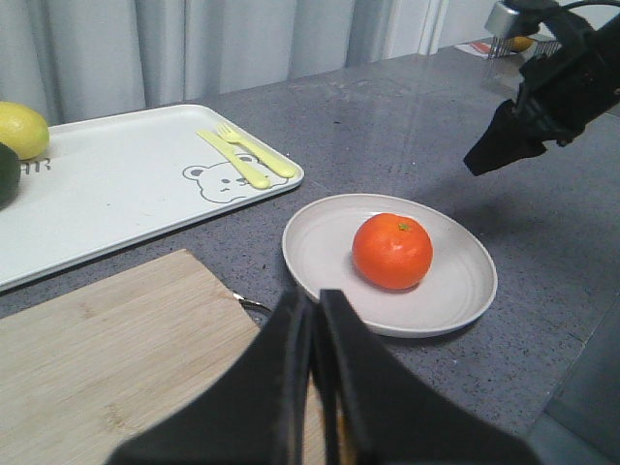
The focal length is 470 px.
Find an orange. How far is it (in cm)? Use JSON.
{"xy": [390, 250], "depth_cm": 40.8}
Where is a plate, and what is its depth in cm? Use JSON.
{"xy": [320, 252], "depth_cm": 46.8}
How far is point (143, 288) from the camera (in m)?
0.384
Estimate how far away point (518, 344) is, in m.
0.401
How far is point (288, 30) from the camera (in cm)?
87.0
